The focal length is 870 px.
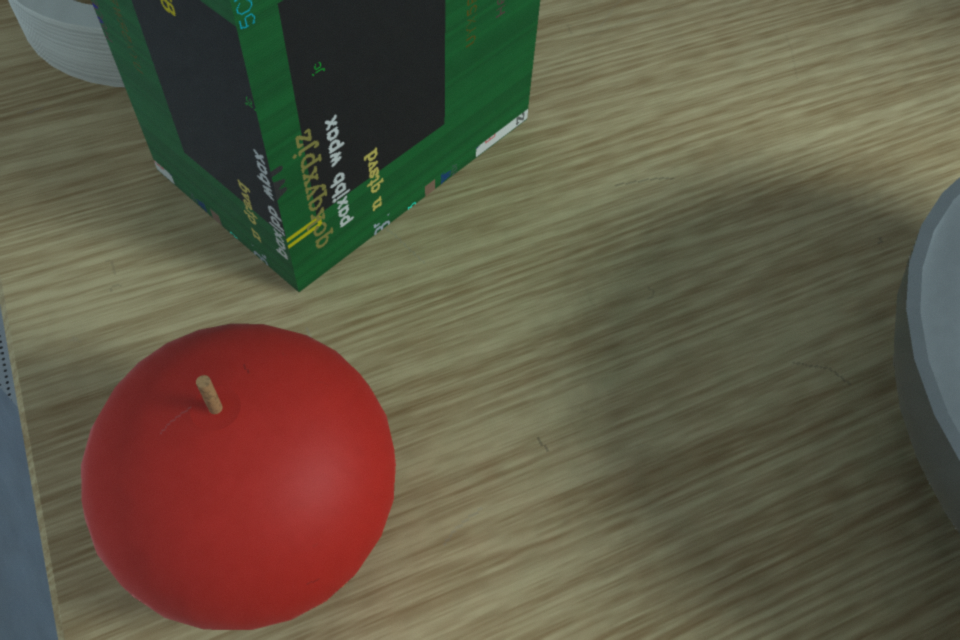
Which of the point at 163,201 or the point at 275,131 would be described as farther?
the point at 163,201

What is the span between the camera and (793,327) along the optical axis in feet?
0.811

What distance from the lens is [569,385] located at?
23.4cm

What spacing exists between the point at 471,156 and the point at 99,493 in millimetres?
157

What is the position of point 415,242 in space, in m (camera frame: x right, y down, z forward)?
(-0.019, -0.023, 0.259)

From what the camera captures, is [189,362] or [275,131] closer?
[189,362]

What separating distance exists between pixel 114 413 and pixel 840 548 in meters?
0.169

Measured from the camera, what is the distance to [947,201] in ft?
0.676

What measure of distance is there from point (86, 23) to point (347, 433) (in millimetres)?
183

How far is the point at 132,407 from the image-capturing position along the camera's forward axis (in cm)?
16.4

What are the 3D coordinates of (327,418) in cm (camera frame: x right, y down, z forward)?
(-2.9, 1.9, 16.6)

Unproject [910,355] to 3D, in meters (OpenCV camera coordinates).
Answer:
(0.091, 0.008, 0.184)

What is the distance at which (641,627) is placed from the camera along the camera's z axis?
20.0 cm

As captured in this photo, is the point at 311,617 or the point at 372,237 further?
the point at 372,237

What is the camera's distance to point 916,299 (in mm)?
190

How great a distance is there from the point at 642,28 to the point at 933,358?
6.32 inches

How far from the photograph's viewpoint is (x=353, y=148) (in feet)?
0.736

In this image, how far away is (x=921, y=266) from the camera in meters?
0.195

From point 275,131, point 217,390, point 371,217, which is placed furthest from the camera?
point 371,217

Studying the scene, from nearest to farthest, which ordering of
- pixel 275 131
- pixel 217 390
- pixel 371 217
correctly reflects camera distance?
1. pixel 217 390
2. pixel 275 131
3. pixel 371 217

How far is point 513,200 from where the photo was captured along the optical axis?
0.885 ft

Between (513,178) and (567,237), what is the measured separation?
0.093 ft

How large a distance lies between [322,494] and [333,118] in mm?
95
